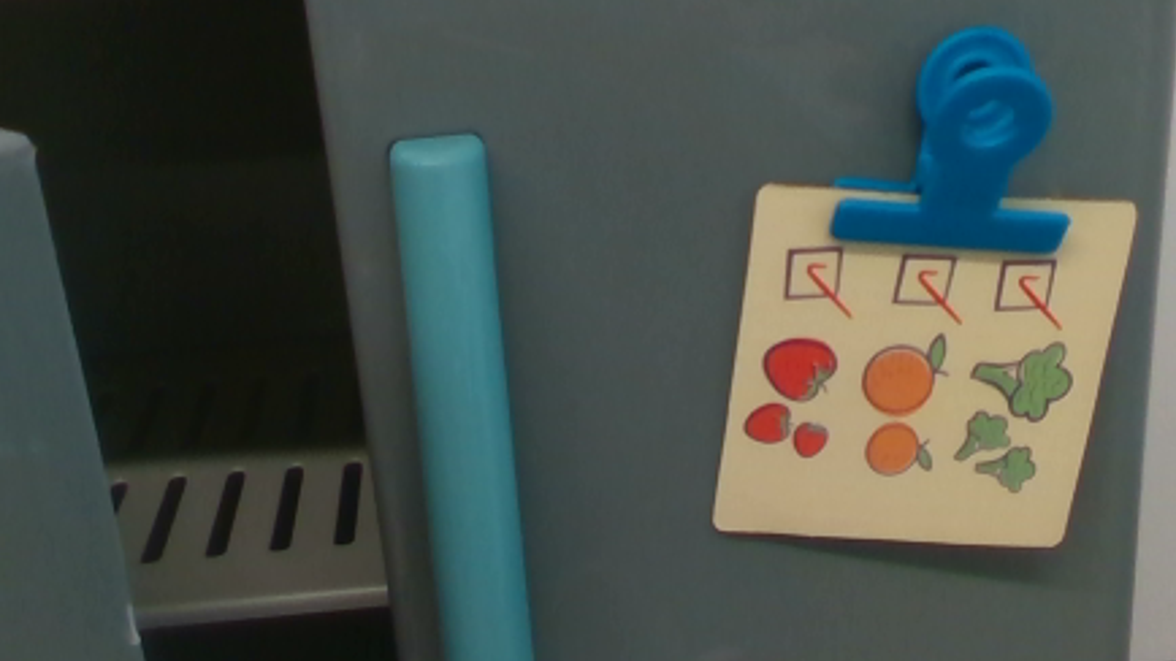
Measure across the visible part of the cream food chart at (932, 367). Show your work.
Actual size ≈ 7.7 cm
Endpoints: (735, 357), (1100, 376)
Apparent size = √((1100 − 735)² + (376 − 357)²) = 365 px
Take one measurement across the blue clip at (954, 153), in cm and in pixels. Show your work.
Actual size ≈ 4.3 cm
Endpoints: (948, 245), (964, 29)
Apparent size = √((964 − 948)² + (245 − 29)²) = 217 px
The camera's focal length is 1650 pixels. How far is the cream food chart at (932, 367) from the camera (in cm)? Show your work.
Distance = focal length × actual size ÷ apparent size = 1650 × 7.7 ÷ 365 = 34.8 cm
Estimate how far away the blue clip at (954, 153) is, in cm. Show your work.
Distance = focal length × actual size ÷ apparent size = 1650 × 4.3 ÷ 217 = 32.7 cm
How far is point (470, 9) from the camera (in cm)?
33.1
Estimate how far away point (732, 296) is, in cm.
35.1
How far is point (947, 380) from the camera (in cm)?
35.3
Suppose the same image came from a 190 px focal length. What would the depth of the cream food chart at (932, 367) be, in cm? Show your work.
Distance = focal length × actual size ÷ apparent size = 190 × 7.7 ÷ 365 = 4.0 cm
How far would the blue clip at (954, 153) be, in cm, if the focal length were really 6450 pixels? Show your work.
Distance = focal length × actual size ÷ apparent size = 6450 × 4.3 ÷ 217 = 127.8 cm
